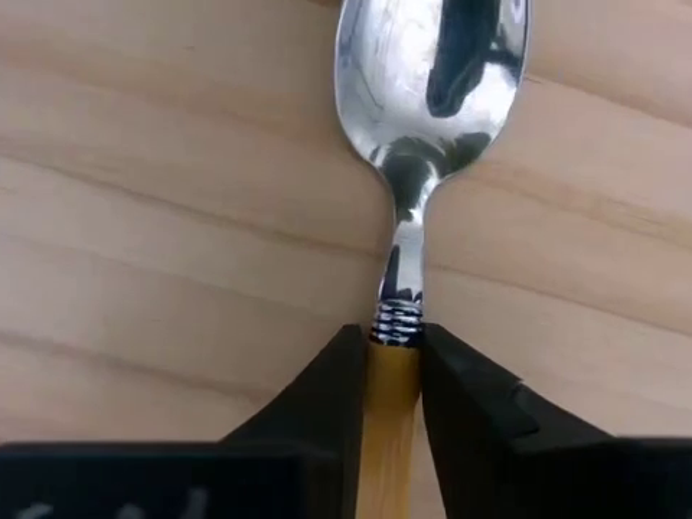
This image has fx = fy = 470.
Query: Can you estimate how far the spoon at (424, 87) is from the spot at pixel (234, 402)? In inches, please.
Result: about 3.2 in
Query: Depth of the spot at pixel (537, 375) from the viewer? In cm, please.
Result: about 11.2 cm
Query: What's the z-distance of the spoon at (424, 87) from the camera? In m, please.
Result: about 0.092 m
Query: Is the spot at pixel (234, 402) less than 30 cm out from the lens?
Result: yep
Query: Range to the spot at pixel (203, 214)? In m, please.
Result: about 0.106 m
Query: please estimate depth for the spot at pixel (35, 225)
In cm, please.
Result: about 10.4 cm
